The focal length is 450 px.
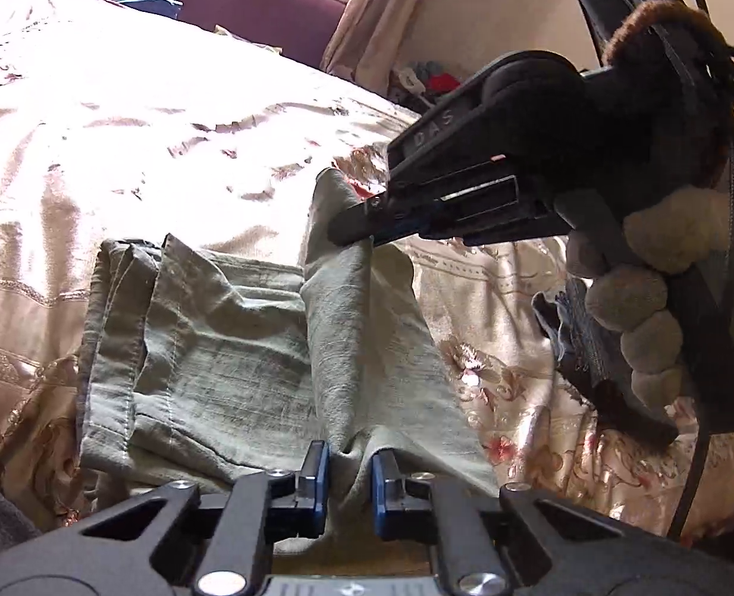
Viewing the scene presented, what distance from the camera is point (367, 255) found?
20.6 cm

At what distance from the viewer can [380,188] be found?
579mm

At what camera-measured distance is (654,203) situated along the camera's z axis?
11.8 cm

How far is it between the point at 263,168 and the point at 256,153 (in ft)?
0.138

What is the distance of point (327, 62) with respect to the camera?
6.628ft

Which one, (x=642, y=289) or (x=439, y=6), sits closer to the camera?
(x=642, y=289)

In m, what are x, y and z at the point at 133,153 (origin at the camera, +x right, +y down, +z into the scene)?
(-0.203, -0.134, 0.340)

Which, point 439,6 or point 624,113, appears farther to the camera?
point 439,6

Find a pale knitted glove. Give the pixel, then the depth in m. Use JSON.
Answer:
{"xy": [639, 317], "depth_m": 0.128}

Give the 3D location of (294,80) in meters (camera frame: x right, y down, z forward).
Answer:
(-0.159, -0.500, 0.917)

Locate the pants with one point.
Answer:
(241, 365)

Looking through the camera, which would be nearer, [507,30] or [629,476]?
[629,476]

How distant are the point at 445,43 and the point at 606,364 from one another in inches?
88.47

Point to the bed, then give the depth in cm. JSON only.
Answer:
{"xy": [110, 133], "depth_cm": 34.6}

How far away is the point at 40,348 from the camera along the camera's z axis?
0.629 feet

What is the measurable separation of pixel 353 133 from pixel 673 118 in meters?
0.703

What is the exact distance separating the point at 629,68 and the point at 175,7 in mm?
1984

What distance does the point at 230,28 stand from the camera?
1.801 meters

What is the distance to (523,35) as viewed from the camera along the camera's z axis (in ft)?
6.523

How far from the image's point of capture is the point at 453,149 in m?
0.145
